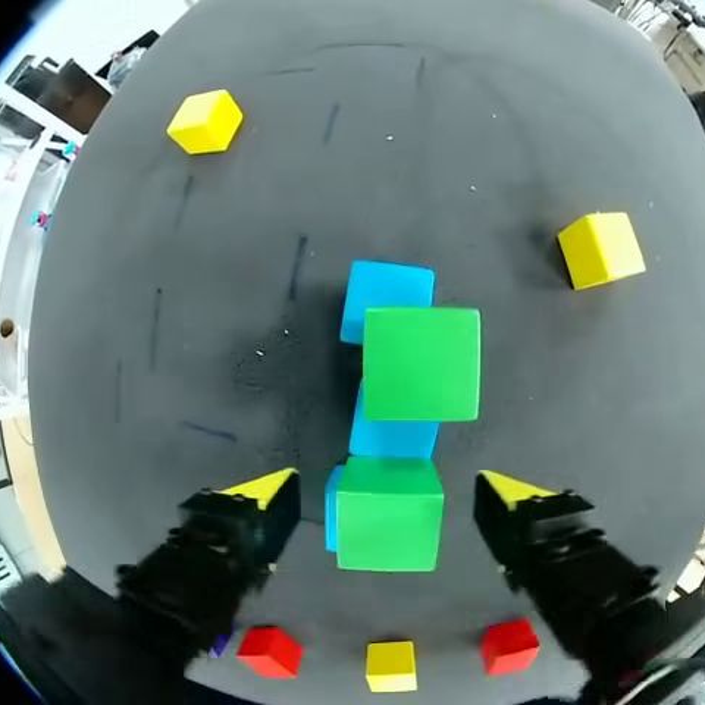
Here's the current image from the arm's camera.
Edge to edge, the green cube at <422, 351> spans 2.9 cm.
